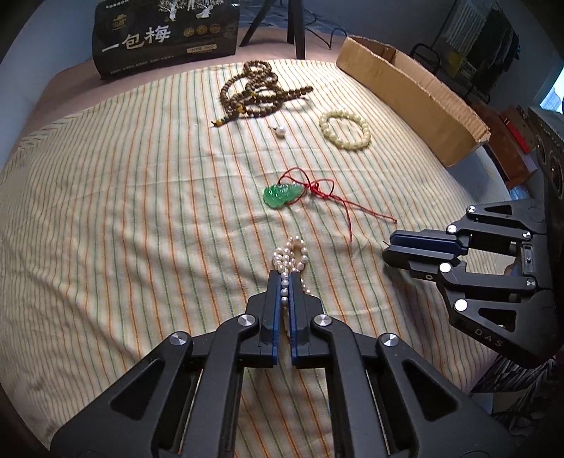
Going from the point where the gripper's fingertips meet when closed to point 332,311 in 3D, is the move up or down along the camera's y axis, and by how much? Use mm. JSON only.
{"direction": "down", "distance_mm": 22}

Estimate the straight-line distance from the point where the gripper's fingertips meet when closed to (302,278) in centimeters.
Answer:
1.3

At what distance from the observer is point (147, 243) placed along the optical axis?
0.12 meters

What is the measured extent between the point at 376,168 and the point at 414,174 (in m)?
0.06

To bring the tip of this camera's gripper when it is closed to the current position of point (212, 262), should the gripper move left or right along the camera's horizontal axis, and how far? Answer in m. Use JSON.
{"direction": "left", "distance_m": 0.043}

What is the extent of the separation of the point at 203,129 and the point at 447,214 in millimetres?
259

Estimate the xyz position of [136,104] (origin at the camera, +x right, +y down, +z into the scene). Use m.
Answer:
(-0.166, -0.134, 0.179)

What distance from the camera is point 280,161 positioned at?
0.17m

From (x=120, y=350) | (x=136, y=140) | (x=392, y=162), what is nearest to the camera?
(x=120, y=350)

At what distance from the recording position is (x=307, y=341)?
0.236ft

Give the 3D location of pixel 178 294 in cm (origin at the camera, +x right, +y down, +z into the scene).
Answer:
(-6.2, 4.3, 11.5)

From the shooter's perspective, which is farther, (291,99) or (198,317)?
(291,99)

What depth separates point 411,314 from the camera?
0.433ft

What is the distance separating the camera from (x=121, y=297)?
0.10m

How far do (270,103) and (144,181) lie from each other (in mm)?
149

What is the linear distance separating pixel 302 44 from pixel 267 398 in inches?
17.38

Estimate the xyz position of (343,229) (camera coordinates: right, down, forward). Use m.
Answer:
(0.044, 0.005, 0.152)

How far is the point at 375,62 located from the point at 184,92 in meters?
0.25

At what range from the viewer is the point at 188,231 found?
0.13 metres

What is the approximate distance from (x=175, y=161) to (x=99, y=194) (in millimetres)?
72

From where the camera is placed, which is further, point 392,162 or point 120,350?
point 392,162

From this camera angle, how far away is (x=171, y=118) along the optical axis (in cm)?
17.5

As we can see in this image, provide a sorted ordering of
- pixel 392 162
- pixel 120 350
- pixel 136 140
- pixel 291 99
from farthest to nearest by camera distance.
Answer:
1. pixel 291 99
2. pixel 392 162
3. pixel 136 140
4. pixel 120 350

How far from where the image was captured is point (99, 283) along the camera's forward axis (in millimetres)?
103

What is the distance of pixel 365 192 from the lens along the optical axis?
171 millimetres

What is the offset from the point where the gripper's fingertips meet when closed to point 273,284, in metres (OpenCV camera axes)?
(-0.004, -0.003, -0.023)

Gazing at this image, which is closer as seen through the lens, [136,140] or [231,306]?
[231,306]
